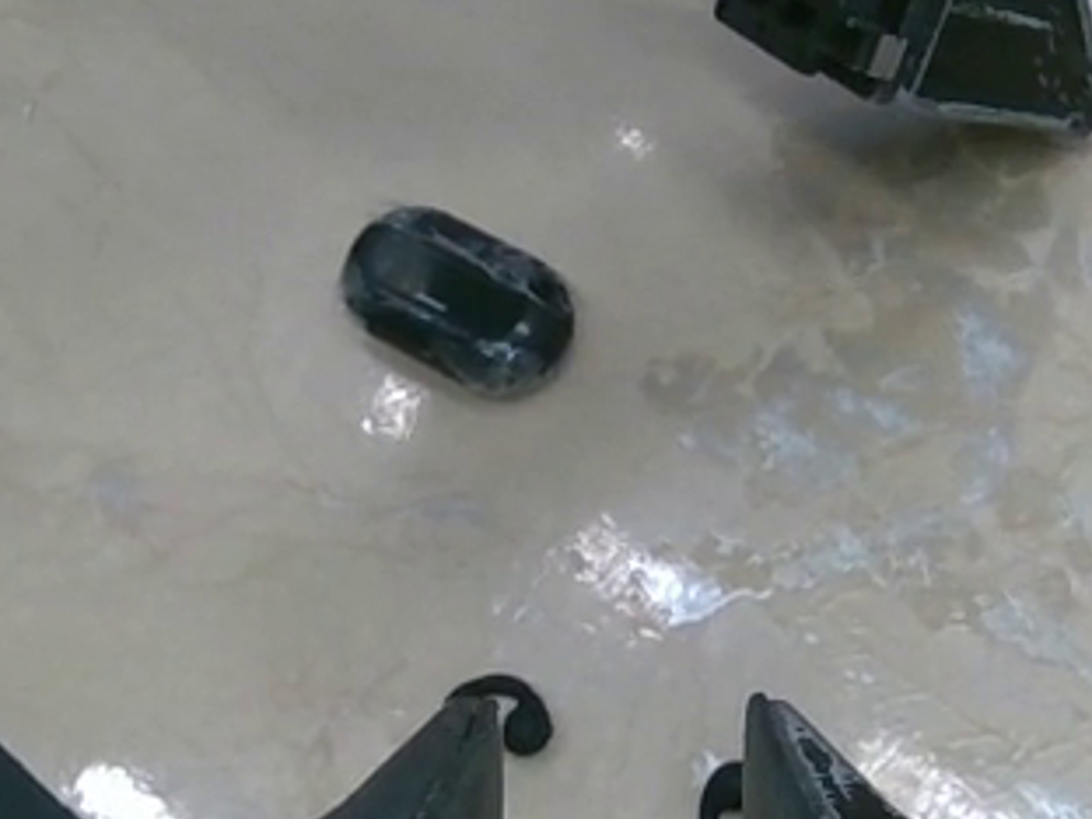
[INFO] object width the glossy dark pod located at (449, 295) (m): 0.038
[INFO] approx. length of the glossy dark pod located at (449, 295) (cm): 6.4
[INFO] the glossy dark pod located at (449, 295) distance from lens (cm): 35.7
